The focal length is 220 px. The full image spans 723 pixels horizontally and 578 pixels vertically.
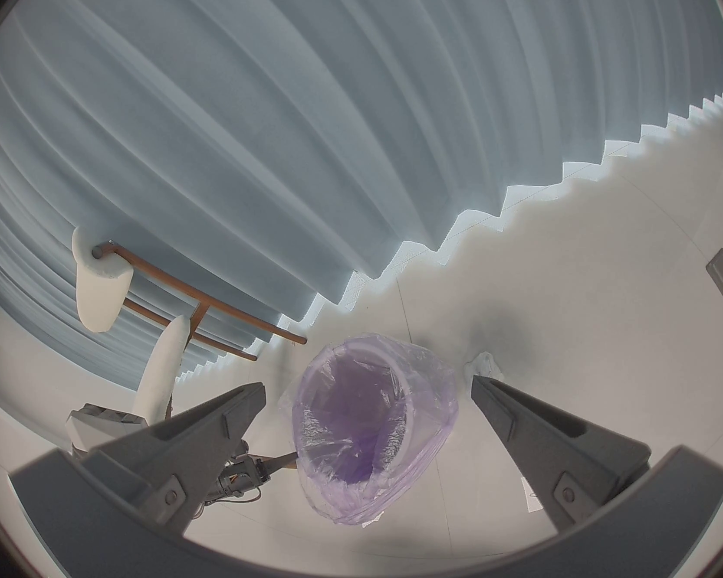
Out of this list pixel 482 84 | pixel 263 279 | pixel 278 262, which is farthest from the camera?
pixel 263 279

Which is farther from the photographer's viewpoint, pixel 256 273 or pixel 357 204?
pixel 256 273

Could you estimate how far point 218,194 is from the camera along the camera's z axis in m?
0.45

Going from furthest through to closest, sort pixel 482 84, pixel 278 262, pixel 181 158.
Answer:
pixel 278 262
pixel 181 158
pixel 482 84

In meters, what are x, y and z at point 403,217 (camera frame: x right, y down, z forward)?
(0.115, -0.194, 0.586)

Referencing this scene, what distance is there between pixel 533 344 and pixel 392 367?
0.31 metres

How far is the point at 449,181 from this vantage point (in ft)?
1.76

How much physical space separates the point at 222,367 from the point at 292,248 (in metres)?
0.95

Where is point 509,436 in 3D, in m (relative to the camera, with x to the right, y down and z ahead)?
(0.055, 0.056, 0.065)

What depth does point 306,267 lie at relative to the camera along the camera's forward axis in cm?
65.9

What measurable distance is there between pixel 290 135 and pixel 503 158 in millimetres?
520

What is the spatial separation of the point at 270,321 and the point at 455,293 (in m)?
0.73

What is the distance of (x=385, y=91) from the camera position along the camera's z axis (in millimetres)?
346

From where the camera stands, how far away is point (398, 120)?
1.280 ft

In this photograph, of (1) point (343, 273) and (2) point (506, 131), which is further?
(1) point (343, 273)

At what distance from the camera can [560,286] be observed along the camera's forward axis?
38.5 cm

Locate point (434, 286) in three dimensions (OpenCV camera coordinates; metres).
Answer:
(0.201, -0.006, 0.598)

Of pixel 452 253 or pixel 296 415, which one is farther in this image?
pixel 452 253

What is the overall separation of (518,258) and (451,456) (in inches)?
18.69

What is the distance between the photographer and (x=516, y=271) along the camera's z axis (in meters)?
0.47

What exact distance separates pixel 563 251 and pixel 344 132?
0.56 metres

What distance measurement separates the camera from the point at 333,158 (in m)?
0.47

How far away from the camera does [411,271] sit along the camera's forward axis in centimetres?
67.2
